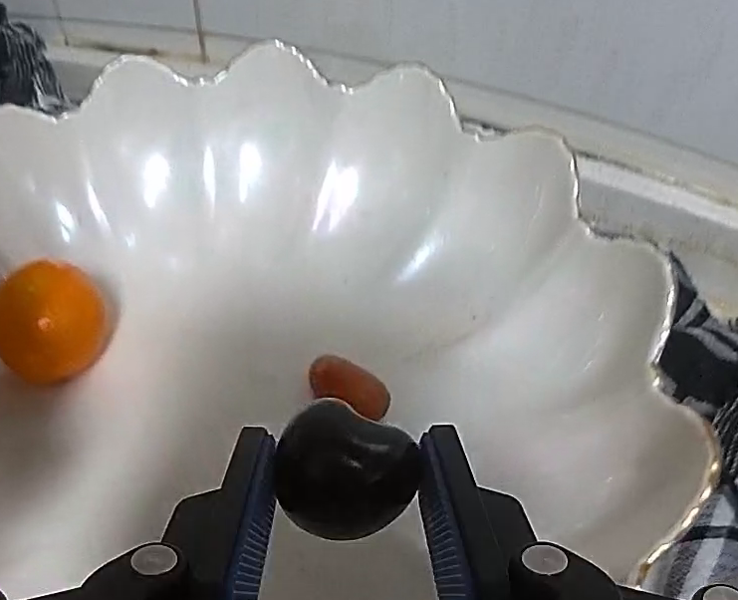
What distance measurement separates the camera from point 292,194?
0.812 ft

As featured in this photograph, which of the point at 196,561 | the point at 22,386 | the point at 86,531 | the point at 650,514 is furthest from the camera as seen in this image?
the point at 22,386

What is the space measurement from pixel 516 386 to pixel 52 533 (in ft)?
0.531

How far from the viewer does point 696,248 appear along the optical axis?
238 millimetres

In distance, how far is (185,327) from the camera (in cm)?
22.5

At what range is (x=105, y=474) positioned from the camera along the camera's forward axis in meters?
0.186

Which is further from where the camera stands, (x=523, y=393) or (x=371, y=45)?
(x=371, y=45)

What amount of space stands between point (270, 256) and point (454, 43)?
0.116 metres

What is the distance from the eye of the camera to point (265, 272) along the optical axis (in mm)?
241

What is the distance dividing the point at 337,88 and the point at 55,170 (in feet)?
0.401

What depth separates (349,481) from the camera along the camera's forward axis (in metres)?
0.114

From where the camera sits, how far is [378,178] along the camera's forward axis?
241 mm

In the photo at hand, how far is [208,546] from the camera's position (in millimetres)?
84

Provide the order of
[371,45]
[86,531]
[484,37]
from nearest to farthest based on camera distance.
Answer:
[86,531] < [484,37] < [371,45]

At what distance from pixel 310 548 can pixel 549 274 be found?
4.67 inches

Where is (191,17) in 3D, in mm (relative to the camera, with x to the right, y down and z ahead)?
(-87, -140, 272)

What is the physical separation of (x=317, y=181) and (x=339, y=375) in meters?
0.087

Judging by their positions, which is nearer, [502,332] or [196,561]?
[196,561]

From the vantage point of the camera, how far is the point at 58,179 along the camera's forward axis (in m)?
0.226

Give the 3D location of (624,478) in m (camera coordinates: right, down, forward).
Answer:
(0.068, 0.048, 0.148)

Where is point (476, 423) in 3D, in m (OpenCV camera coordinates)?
(0.036, 0.041, 0.199)

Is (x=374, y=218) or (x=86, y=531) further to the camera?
(x=374, y=218)

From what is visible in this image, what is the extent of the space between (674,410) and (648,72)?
5.37 inches
